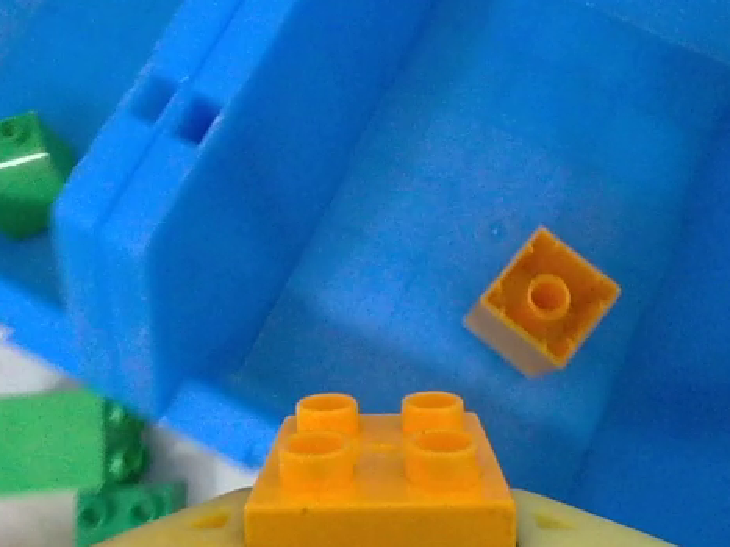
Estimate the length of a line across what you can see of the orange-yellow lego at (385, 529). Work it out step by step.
Actual span ≈ 3.0 cm
Edges: (244, 529), (515, 529)
Span in pixels = 515 − 244 = 271 px
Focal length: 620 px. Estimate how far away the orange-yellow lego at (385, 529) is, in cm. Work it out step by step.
Depth = focal length × actual span / span in pixels = 620 × 3.0 / 271 = 6.9 cm
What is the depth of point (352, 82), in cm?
20.2
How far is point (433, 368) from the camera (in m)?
0.228
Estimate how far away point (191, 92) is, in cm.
13.3
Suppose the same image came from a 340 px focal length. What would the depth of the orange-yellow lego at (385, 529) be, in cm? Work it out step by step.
Depth = focal length × actual span / span in pixels = 340 × 3.0 / 271 = 3.8 cm
